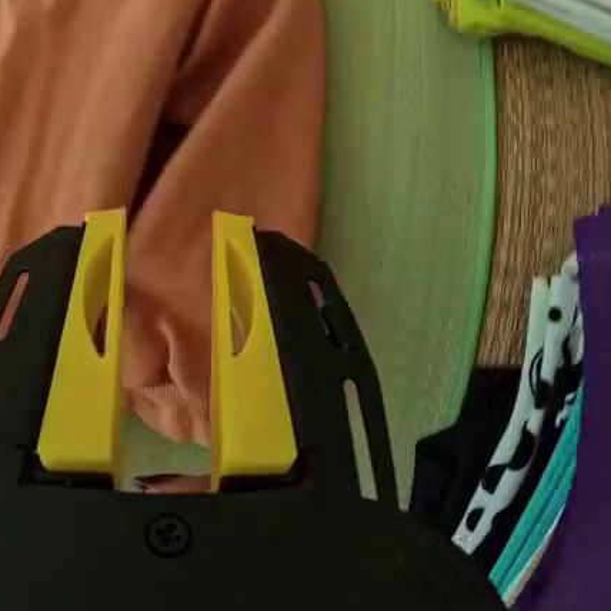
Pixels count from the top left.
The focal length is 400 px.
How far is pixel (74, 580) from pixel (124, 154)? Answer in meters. 0.329 m
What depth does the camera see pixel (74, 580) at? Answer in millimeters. 41 mm
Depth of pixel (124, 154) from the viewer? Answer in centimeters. 29.7 cm
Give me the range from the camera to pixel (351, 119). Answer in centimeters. 30.9 cm
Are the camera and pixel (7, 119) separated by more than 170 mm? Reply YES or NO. YES
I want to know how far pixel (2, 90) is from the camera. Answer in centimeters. 33.3 cm
